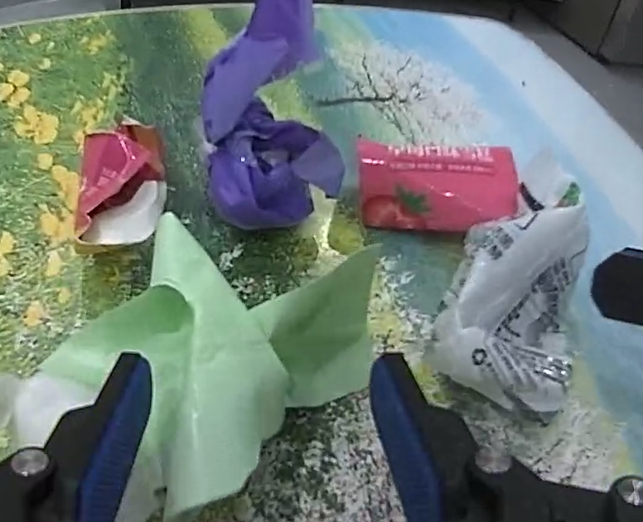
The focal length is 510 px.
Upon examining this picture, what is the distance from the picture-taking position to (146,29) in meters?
0.29

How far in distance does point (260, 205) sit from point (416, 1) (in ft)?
5.91

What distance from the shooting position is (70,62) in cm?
25.0

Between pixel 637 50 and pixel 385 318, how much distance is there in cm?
238.9

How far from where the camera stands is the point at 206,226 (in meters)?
0.20

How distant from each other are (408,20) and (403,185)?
24.0 centimetres

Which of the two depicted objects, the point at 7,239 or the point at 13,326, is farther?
the point at 7,239

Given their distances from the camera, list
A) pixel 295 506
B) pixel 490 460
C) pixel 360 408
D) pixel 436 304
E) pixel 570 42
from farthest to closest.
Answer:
pixel 570 42
pixel 436 304
pixel 360 408
pixel 295 506
pixel 490 460

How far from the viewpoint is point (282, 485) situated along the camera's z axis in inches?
5.50

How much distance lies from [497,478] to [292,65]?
133mm

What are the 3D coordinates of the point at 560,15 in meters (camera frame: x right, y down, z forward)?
(1.096, -1.057, 1.895)

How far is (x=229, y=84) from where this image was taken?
15.3cm

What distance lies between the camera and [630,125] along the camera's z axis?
148.8 cm

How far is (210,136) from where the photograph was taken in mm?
163

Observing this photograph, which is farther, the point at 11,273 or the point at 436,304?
the point at 436,304

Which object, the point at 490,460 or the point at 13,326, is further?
the point at 13,326

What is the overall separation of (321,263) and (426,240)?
5.0 cm

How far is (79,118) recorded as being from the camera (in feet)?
0.73

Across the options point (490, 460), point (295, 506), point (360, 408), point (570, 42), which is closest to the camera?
point (490, 460)

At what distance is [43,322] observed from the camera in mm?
153

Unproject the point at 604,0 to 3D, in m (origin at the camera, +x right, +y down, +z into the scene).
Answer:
(1.220, -1.046, 1.684)

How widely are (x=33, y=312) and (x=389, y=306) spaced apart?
0.13 m

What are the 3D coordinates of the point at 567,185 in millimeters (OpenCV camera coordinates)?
(94, -27, 176)
